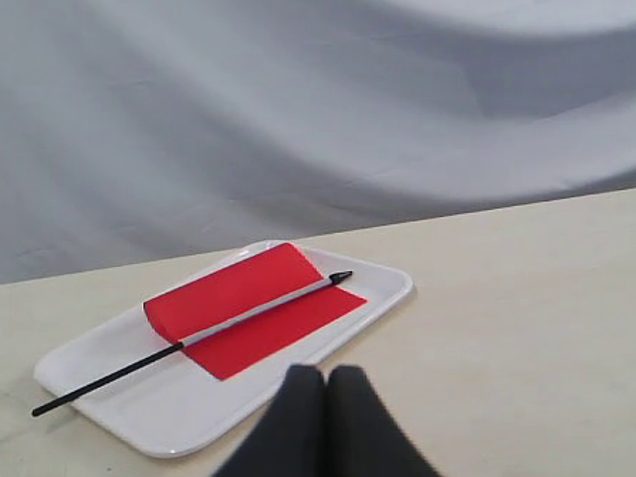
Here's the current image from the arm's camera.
Question: Find out if the spot at pixel (452, 381) is farther than 40 in from the camera
Options: No | Yes
Answer: No

Question: Find out if the spot at pixel (277, 342) is farther than 45 in from the camera
Options: No | Yes
Answer: No

Question: Find out if the spot at pixel (139, 376) is farther than 39 in from the camera
Options: Yes | No
Answer: No

Question: Find out if the spot at pixel (447, 409) is farther than 8 in from the camera
Options: Yes | No
Answer: Yes

Question: Find out if the spot at pixel (574, 324) is farther than 10 in from the camera
Options: Yes | No
Answer: Yes

Question: Find out if the spot at pixel (599, 166) is farther than 23 in from the camera
Options: Yes | No
Answer: Yes

Question: How far from the camera would you say the spot at pixel (158, 290) is?
Options: 42.1 in | 25.1 in
Answer: 25.1 in

Question: Distance of the spot at pixel (158, 290) relative to the spot at pixel (447, 409)?
Options: 12.2 in | 7.1 in
Answer: 12.2 in

